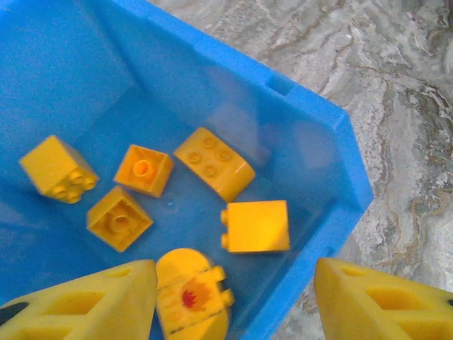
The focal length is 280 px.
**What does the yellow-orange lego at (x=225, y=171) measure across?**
3.2 centimeters

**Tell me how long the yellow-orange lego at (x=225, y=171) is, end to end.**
6.0 centimeters

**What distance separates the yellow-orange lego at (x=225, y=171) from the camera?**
20.7 centimeters

